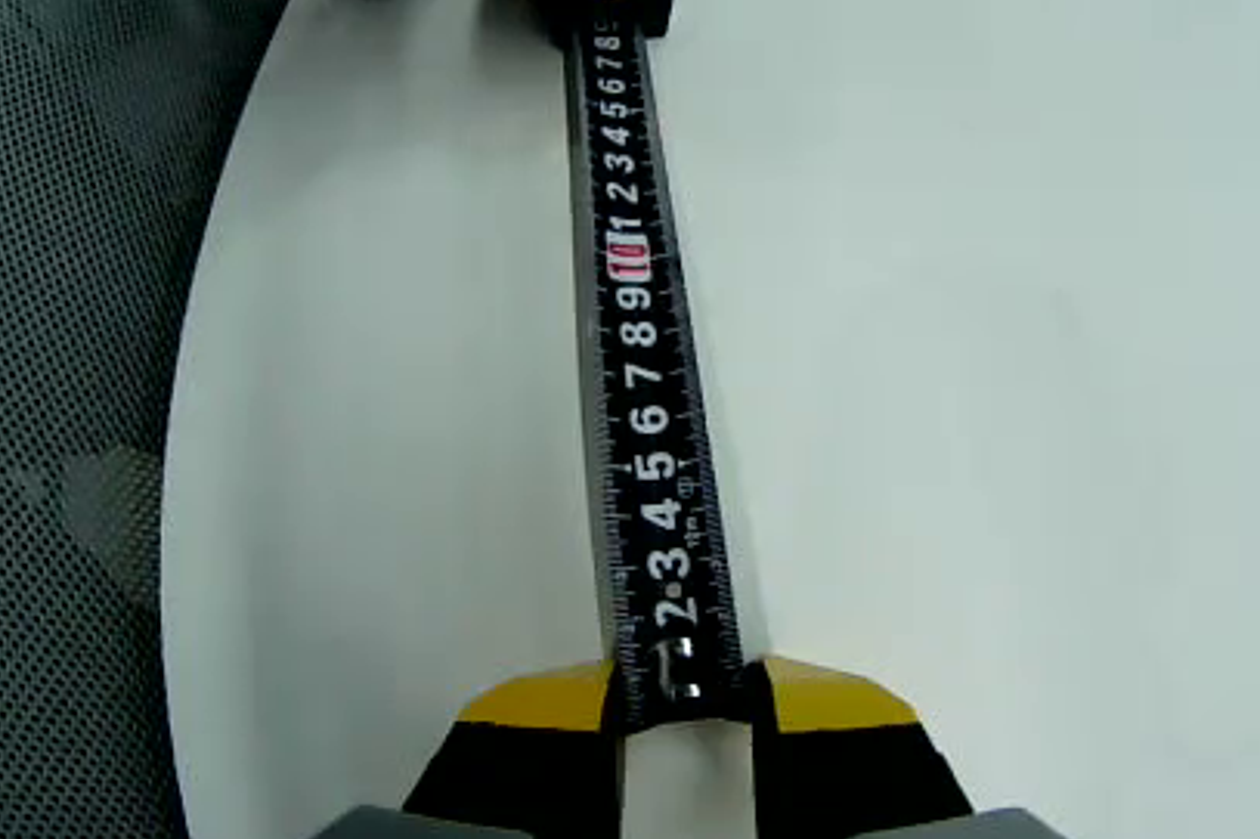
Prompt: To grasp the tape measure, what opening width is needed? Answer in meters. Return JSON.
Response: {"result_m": 0.024}

